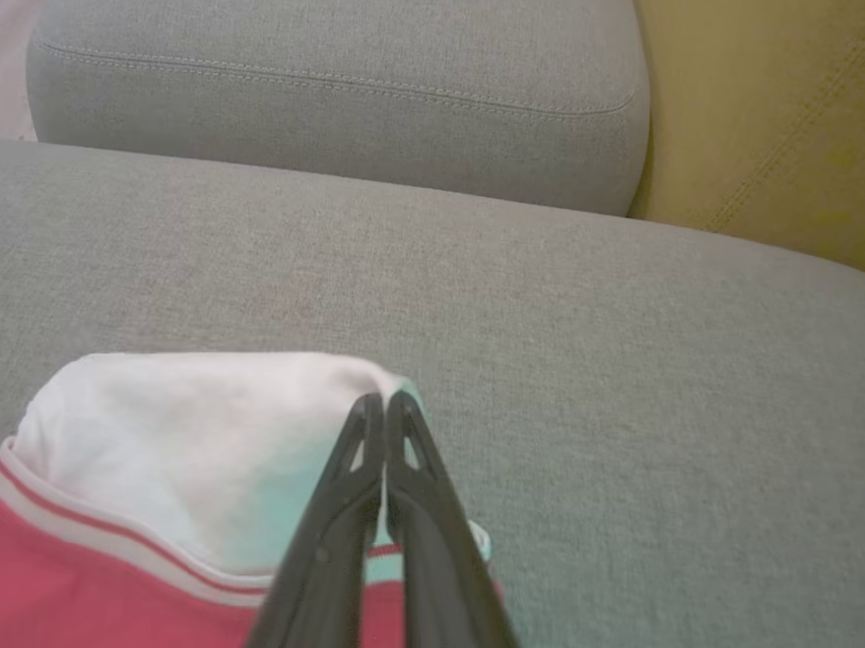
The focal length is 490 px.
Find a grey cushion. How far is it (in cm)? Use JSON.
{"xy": [339, 73], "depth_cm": 38.3}
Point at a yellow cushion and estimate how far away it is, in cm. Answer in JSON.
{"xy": [831, 124], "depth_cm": 28.8}
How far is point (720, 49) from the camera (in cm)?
35.2
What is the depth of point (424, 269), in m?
0.237
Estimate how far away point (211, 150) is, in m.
0.419
